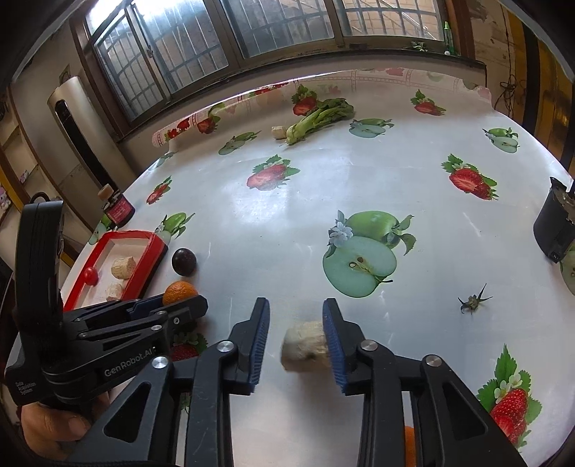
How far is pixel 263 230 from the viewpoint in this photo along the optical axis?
0.744ft

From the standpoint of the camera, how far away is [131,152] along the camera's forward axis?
1.524 metres

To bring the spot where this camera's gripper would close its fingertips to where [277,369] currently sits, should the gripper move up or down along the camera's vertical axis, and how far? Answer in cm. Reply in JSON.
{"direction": "down", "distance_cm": 4.9}

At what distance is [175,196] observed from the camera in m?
0.348

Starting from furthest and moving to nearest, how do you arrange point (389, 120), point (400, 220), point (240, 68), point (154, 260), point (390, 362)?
1. point (240, 68)
2. point (389, 120)
3. point (154, 260)
4. point (400, 220)
5. point (390, 362)

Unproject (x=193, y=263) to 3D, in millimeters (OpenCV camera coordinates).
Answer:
(-104, 17, 212)

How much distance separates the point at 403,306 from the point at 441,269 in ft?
0.156

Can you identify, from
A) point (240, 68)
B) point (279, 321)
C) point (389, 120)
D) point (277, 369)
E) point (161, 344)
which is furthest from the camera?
point (240, 68)

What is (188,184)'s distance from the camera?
360mm

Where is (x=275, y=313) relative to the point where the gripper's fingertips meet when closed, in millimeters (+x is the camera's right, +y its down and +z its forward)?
(-15, 15, 38)

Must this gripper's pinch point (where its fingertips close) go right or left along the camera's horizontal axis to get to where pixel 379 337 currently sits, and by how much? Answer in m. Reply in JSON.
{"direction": "right", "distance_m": 0.058}

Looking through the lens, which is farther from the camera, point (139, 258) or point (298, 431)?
point (139, 258)

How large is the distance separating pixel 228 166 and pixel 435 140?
1.136 ft

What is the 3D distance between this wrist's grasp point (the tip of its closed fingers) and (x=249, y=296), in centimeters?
6.6

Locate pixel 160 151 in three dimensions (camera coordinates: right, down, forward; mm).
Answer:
(-1123, -814, 1500)

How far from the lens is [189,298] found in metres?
0.163

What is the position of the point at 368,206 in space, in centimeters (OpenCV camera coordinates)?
(7.5, -4.1, 21.0)

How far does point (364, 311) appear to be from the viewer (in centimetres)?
14.9

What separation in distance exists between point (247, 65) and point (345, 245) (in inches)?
54.73

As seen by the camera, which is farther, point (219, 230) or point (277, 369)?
point (219, 230)

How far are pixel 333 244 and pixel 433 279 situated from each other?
0.302ft

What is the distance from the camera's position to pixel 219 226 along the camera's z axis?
9.93 inches

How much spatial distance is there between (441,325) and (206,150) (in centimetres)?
53.2

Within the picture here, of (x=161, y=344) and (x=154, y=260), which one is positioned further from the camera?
(x=154, y=260)

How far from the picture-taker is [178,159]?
0.481 metres

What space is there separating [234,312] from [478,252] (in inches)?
8.73

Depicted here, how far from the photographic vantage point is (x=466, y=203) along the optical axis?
0.587 ft
